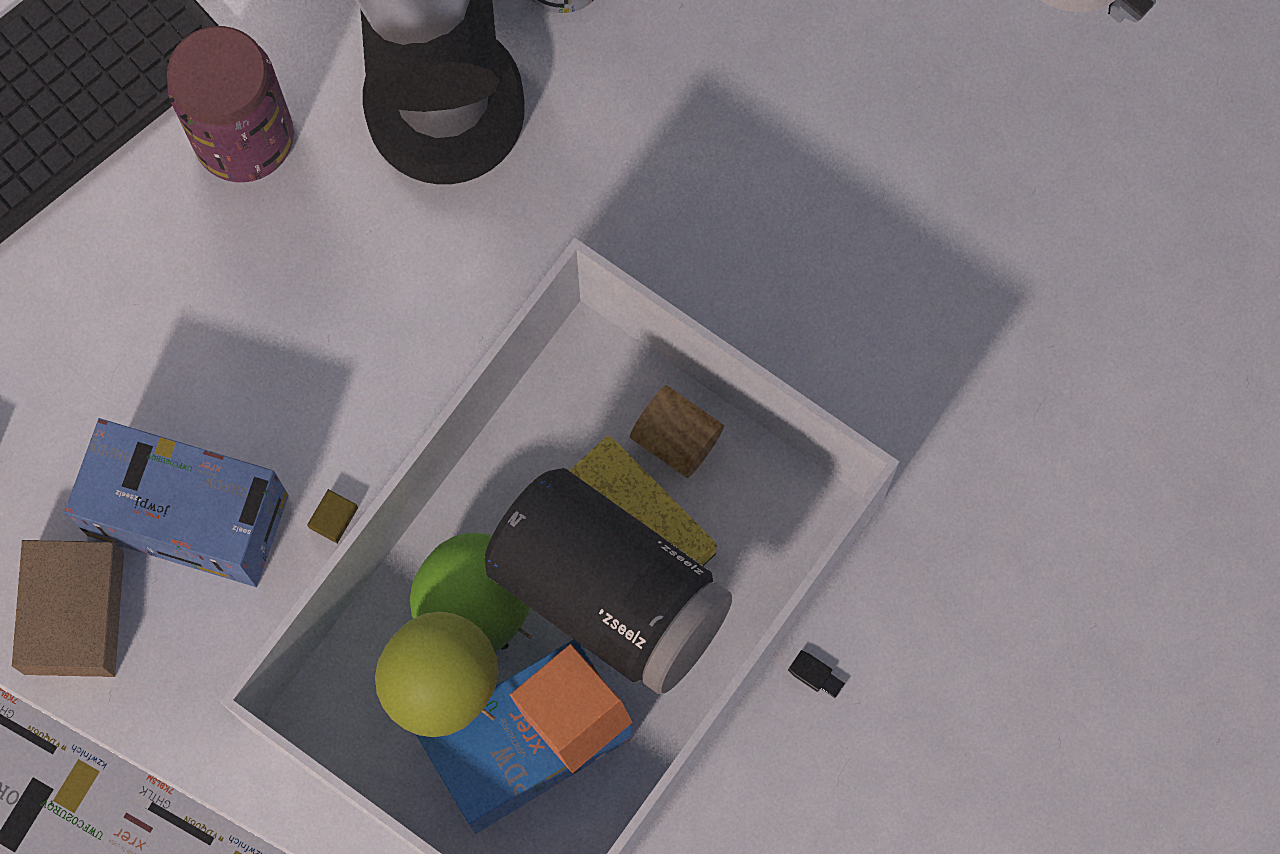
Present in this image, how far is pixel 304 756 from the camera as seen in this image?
65.41 inches

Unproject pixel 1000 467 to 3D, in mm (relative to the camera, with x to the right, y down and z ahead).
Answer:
(250, 28, 1830)

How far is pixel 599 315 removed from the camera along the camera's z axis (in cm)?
185.3

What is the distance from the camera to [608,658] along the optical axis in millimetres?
1665

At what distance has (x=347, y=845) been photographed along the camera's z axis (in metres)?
1.77

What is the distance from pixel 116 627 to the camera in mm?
1794

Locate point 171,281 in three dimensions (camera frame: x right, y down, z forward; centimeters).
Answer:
(-33.0, -10.3, 186.2)

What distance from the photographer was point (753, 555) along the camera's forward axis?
5.944ft

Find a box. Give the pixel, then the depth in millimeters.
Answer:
(68, 608), 1766 millimeters

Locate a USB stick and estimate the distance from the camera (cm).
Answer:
(815,674), 178.7 cm

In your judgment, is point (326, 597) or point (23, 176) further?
point (23, 176)

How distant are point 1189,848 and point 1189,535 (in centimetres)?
21.4

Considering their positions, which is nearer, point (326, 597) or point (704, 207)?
point (326, 597)

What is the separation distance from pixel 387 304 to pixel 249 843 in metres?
0.92

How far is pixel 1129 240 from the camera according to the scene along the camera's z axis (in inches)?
73.61

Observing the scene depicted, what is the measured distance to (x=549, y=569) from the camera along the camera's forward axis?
1.66 meters

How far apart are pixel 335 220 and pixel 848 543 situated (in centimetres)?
43.3

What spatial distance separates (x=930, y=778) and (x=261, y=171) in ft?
2.06
